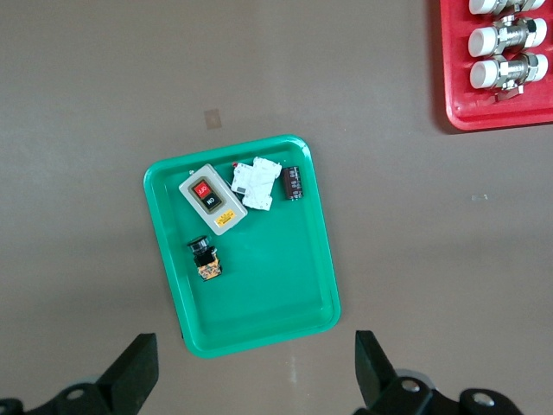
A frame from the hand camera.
remaining gripper advance to the green tray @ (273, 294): 40.0 cm
